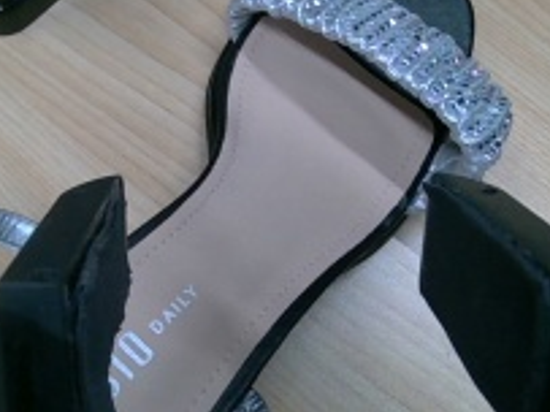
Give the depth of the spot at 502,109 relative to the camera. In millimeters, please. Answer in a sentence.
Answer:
In camera coordinates, the spot at 502,109 has a depth of 184 millimeters.
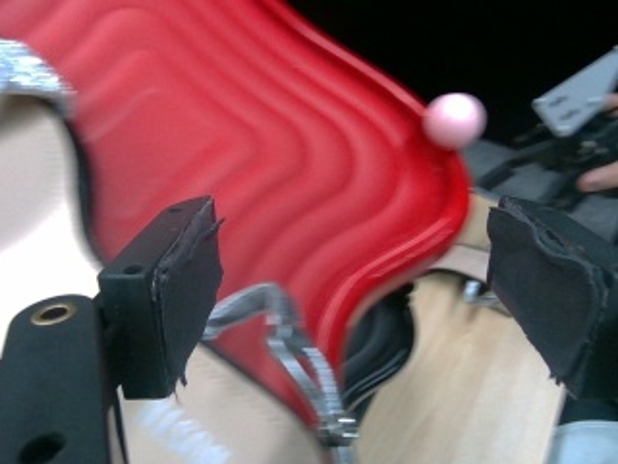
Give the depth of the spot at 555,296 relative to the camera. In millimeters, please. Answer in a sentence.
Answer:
In camera coordinates, the spot at 555,296 has a depth of 79 millimeters.
